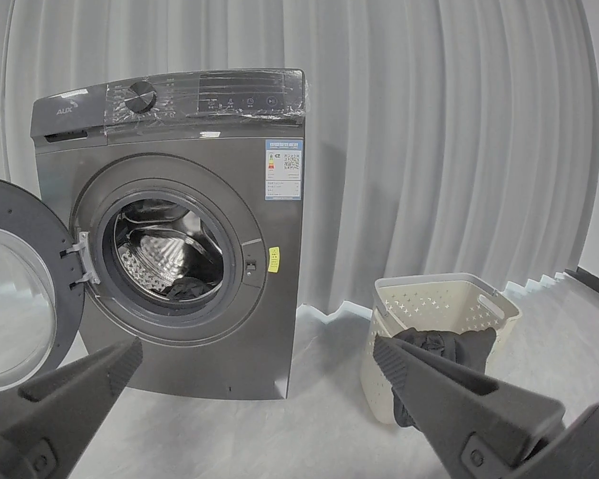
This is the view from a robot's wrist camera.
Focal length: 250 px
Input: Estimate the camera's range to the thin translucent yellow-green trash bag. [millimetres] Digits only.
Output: not found
